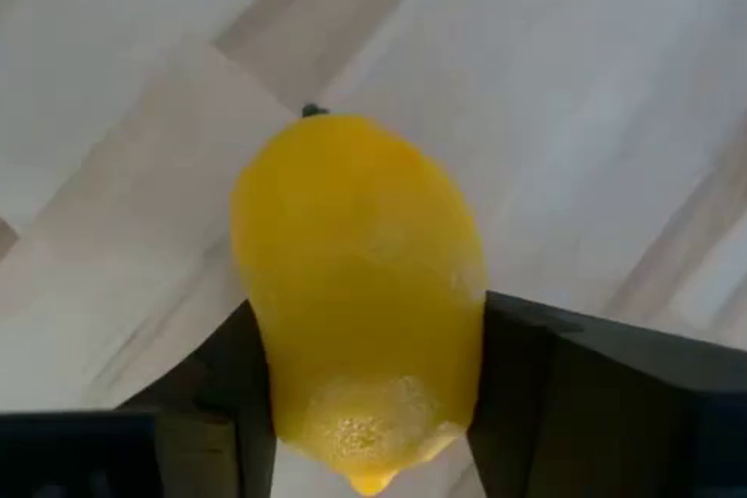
Looking at the picture, what's the actual width of the yellow lemon? Use m.
Answer: 0.040 meters
Longest visible extent of the yellow lemon? Use m.
Answer: 0.062 meters
